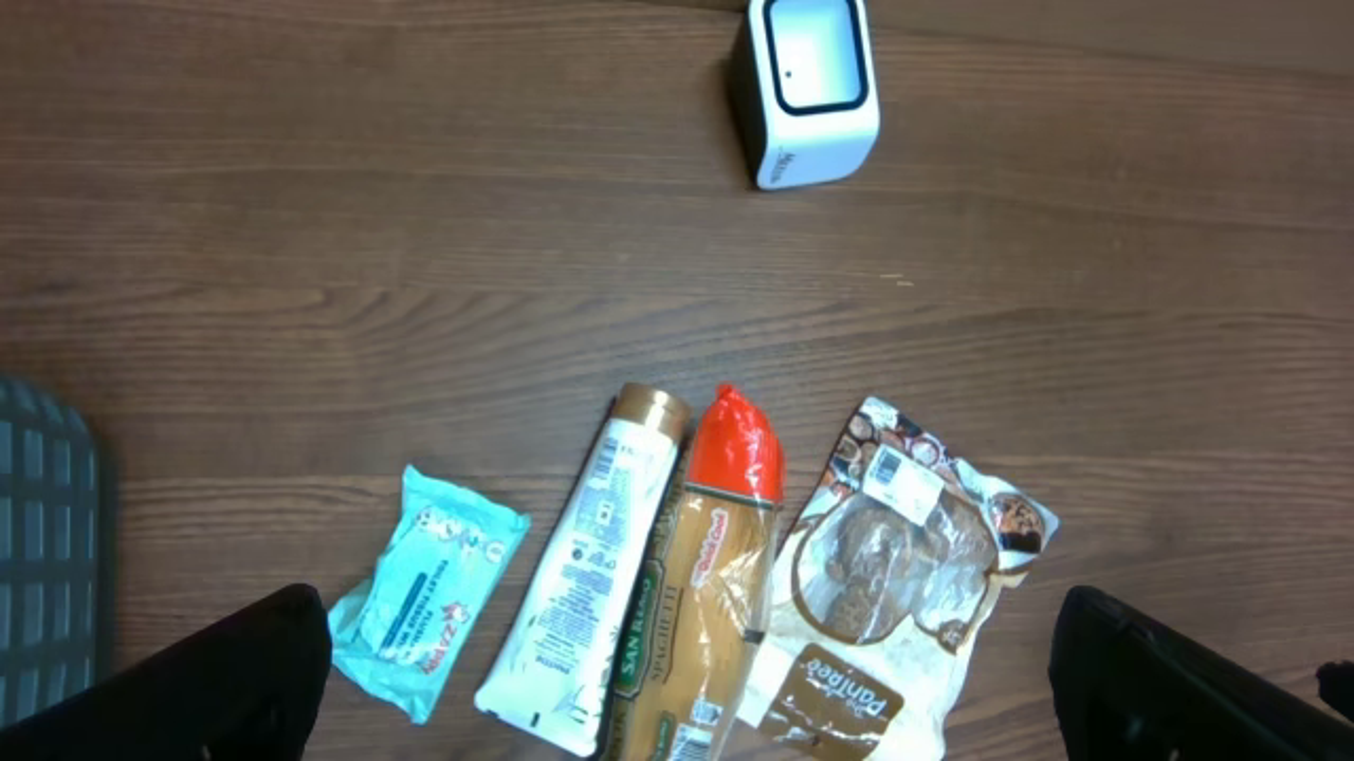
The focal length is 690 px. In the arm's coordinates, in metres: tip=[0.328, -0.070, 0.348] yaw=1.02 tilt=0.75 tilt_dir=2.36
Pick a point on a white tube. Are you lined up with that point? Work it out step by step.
White tube: pixel (589, 592)
Spot straight below the gripper: (559, 584)
Error right in the image ≈ 0.017 m
Error up in the image ≈ -0.004 m
Image right, in the arm's axes = (cos(yaw), sin(yaw)) = (cos(1.02), sin(1.02)) = (0.523, 0.852)
Image up, in the arm's axes = (-sin(yaw), cos(yaw)) = (-0.852, 0.523)
Move = error right · image right + error up · image up = 0.017 · (0.523, 0.852) + (-0.004) · (-0.852, 0.523) = (0.012, 0.012) m
Target = tip + move = (0.328, -0.070) + (0.012, 0.012) = (0.340, -0.058) m
Distance to move = √(0.012² + 0.012²) = 0.017 m
Lined up (within 0.02 m)? 0.017 < 0.02, so yes
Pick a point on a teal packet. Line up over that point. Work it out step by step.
Teal packet: pixel (430, 592)
Spot straight below the gripper: (559, 584)
Error right in the image ≈ -0.073 m
Error up in the image ≈ -0.005 m
Image right, in the arm's axes = (cos(yaw), sin(yaw)) = (cos(1.02), sin(1.02)) = (0.523, 0.852)
Image up, in the arm's axes = (-sin(yaw), cos(yaw)) = (-0.852, 0.523)
Move = error right · image right + error up · image up = -0.073 · (0.523, 0.852) + (-0.005) · (-0.852, 0.523) = (-0.034, -0.065) m
Target = tip + move = (0.328, -0.070) + (-0.034, -0.065) = (0.294, -0.135) m
Distance to move = √((-0.034)² + (-0.065)²) = 0.073 m
Lined up before moving (within 0.02 m)? 0.073 ≥ 0.02, so no
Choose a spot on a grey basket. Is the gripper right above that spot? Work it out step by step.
Grey basket: pixel (43, 552)
Spot straight below the gripper: (559, 584)
Error right in the image ≈ -0.238 m
Error up in the image ≈ 0.012 m
Image right, in the arm's axes = (cos(yaw), sin(yaw)) = (cos(1.02), sin(1.02)) = (0.523, 0.852)
Image up, in the arm's axes = (-sin(yaw), cos(yaw)) = (-0.852, 0.523)
Move = error right · image right + error up · image up = -0.238 · (0.523, 0.852) + 0.012 · (-0.852, 0.523) = (-0.135, -0.196) m
Target = tip + move = (0.328, -0.070) + (-0.135, -0.196) = (0.193, -0.266) m
Distance to move = √((-0.135)² + (-0.196)²) = 0.238 m
Lined up (within 0.02 m)? 0.238 ≥ 0.02, so no
